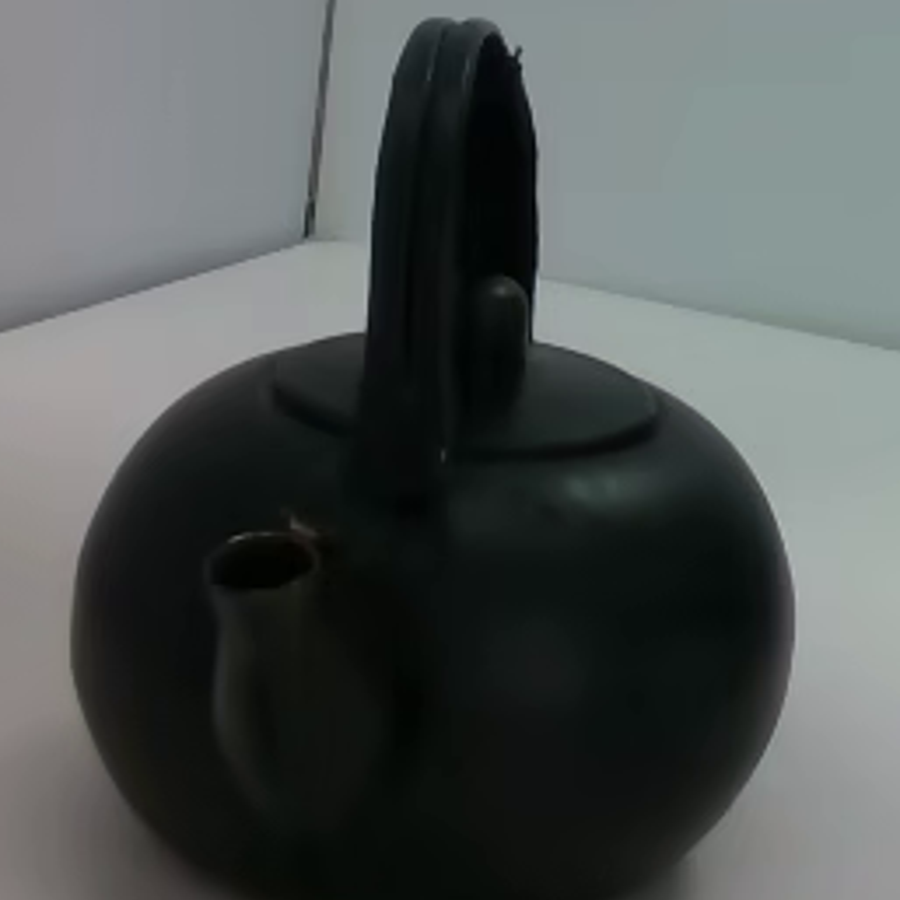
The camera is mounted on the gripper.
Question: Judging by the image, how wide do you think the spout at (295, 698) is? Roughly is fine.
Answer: 2 centimetres

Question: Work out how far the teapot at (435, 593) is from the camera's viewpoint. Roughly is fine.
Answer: 35 centimetres

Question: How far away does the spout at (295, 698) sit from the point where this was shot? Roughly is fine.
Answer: 32 centimetres

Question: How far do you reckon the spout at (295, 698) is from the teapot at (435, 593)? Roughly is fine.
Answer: 4 centimetres

